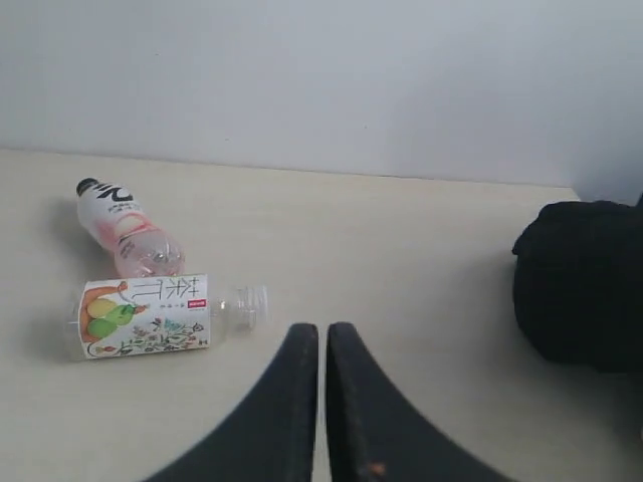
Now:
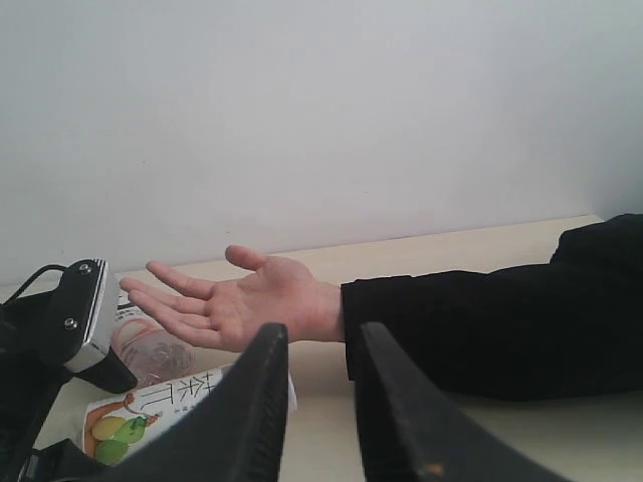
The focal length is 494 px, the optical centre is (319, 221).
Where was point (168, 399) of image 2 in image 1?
[156, 294]
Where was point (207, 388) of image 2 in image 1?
[192, 291]
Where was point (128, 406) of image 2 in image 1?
[121, 292]
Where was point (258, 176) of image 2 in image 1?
[268, 94]
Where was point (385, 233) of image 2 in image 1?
[377, 174]
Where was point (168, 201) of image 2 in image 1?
[176, 100]
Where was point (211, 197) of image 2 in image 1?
[219, 105]
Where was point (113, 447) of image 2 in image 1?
[103, 325]
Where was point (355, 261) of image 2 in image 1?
[343, 195]
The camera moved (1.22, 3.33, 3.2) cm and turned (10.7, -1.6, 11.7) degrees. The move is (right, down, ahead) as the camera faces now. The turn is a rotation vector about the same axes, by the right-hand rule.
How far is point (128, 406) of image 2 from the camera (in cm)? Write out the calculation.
In image 1: (121, 292)
Lens distortion: small
Without the rotation = (121, 292) rotated by (-10.7, 1.6, -11.7) degrees = (156, 428)
Disparity in x = 156 − 128 = 28 px
Pixels from centre = 156 − 319 = -163 px
Depth = (focal length × move right − pixels from centre × move ahead) / disparity = (494 × 1.22 − (-163) × 3.2) / 28 = (602.68 − (-521.6)) / 28 = 1124.28 / 28 = 40.2 cm
